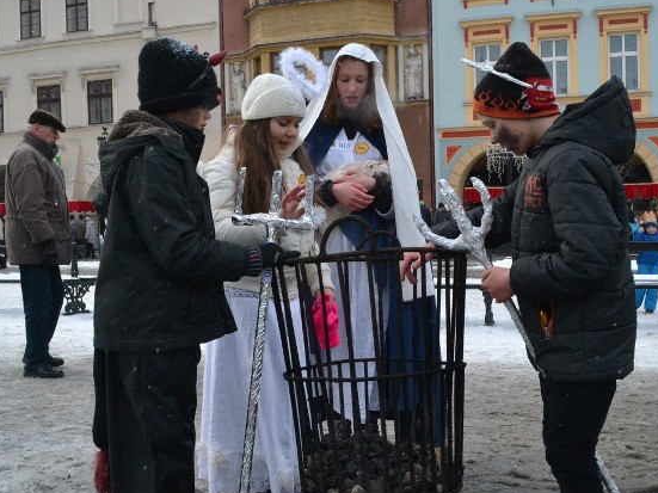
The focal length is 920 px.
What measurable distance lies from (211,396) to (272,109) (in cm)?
114

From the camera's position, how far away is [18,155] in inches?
282

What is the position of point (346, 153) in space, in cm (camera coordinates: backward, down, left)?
(-399, -40, -8)

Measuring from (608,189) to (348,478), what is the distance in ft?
4.15

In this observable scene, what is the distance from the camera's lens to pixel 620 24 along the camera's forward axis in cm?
2676

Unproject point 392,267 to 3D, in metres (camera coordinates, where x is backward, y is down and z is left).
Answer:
(-3.23, 0.08, -0.22)

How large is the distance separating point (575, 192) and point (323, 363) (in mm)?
977

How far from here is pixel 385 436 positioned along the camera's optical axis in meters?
2.93

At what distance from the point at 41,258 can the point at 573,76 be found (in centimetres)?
2269

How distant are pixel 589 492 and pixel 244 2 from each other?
29256 mm

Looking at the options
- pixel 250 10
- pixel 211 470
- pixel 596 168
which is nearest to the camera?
pixel 596 168

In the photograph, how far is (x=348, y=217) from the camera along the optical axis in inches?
117

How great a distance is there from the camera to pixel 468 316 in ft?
34.2

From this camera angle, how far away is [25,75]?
34.6 m

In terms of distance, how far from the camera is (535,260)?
2672 millimetres

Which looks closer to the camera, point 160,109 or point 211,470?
point 160,109

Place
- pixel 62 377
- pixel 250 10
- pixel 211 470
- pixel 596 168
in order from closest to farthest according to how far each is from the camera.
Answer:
1. pixel 596 168
2. pixel 211 470
3. pixel 62 377
4. pixel 250 10

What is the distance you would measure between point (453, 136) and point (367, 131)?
24.5m

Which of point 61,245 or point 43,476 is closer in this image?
point 43,476

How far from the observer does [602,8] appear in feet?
87.9

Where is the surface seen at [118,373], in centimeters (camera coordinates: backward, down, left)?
(-287, 40, 66)

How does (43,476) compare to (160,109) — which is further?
(43,476)

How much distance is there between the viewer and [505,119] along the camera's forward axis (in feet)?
9.73
